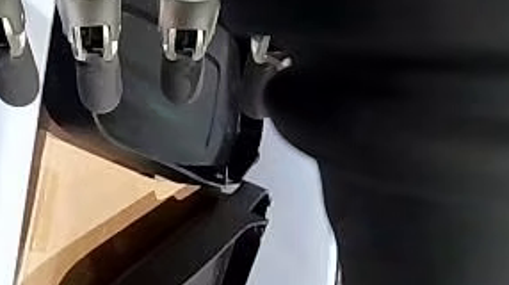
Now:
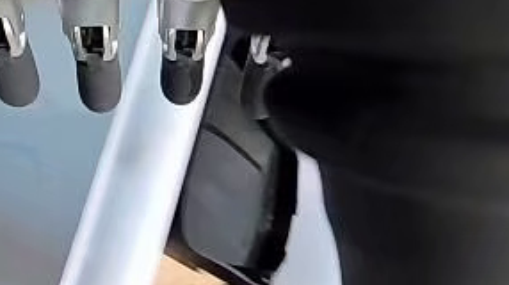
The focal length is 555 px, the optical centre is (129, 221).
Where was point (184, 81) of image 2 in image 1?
on the gripper
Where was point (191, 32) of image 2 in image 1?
on the gripper
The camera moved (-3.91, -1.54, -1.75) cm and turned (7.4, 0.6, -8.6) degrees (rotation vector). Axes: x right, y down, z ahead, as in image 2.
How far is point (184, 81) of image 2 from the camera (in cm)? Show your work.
Same point in image 1: it moves with the camera, so can't triangulate
Estimated depth ≈ 16.1 cm
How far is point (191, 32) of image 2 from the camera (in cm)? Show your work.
Same point in image 1: it moves with the camera, so can't triangulate
Estimated depth ≈ 14.3 cm
